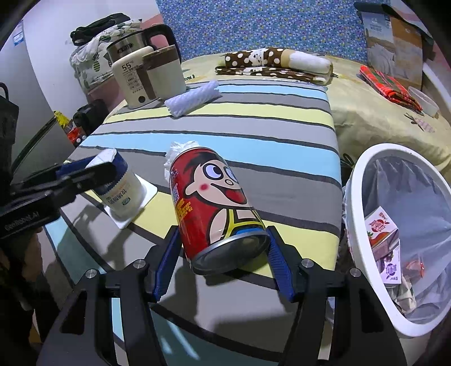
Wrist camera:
the red can range from camera: 0.085 meters
the red can physical width: 0.044 meters
depth of the white tissue at <179, 104>: 0.274 meters
